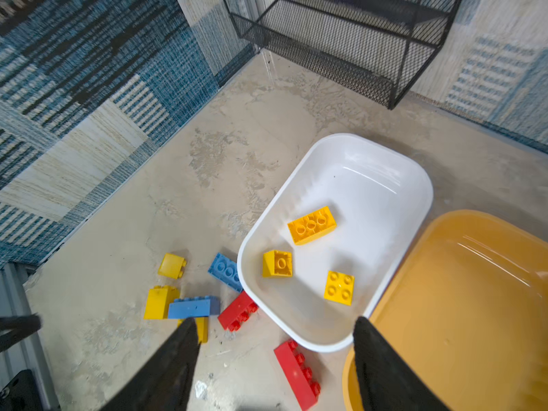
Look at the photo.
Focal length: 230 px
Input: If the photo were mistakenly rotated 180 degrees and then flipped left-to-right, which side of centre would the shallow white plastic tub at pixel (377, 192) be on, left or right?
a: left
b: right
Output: b
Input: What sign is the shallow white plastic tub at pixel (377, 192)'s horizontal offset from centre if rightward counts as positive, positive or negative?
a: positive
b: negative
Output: a
